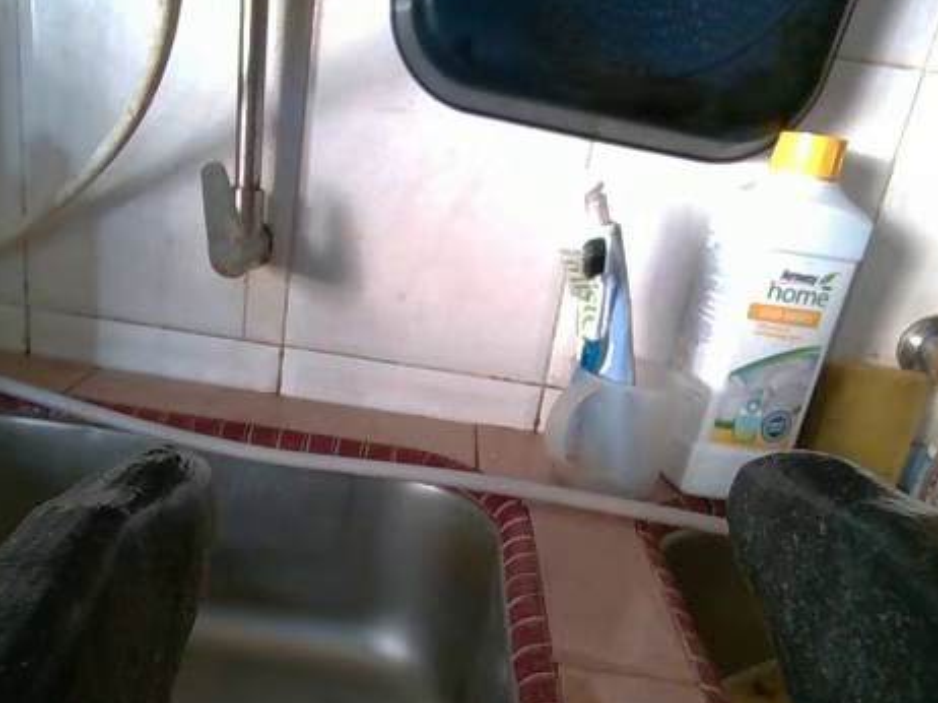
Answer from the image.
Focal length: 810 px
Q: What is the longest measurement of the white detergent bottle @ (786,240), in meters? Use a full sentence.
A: Measured along its longest side, the white detergent bottle @ (786,240) is about 0.230 meters.
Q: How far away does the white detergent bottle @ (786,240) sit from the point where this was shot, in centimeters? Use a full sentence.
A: The white detergent bottle @ (786,240) has a depth from the camera of 47.4 centimeters.
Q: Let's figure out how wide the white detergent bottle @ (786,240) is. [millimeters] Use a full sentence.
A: To grasp the white detergent bottle @ (786,240), the gripper must open about 85 millimeters.
